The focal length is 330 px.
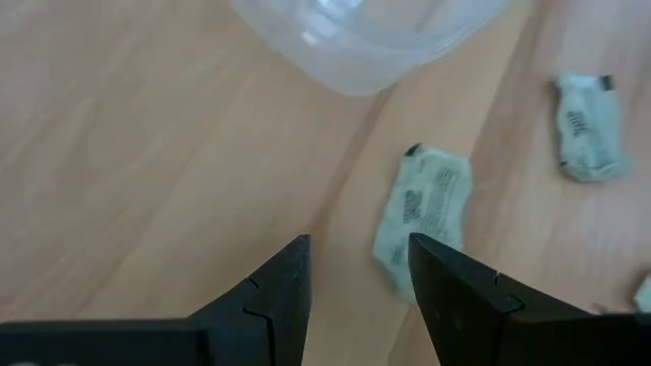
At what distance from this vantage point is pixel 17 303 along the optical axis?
0.097 meters

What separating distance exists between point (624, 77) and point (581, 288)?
121 mm

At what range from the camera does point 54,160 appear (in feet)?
0.346

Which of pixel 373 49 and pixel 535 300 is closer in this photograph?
pixel 535 300

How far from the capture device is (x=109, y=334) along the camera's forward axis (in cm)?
3.5

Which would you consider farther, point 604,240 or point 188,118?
point 604,240

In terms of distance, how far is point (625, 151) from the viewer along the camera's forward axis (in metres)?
0.170

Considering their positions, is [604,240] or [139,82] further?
[604,240]

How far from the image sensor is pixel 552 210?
6.12 inches

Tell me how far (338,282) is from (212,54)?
98 millimetres

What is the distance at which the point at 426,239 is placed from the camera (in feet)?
0.328

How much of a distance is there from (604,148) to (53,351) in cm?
21.1

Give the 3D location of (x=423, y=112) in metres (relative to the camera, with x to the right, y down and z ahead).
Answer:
(0.042, -0.033, 0.144)

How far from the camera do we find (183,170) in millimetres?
115

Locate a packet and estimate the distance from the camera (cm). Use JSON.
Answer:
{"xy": [425, 198], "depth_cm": 13.4}

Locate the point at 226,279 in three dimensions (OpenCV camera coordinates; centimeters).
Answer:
(-3.5, 3.1, 11.1)

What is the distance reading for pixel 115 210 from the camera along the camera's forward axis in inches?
4.23

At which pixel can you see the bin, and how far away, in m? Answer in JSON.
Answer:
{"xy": [367, 41], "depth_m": 0.143}

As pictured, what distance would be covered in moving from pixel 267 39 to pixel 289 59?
0.011 m
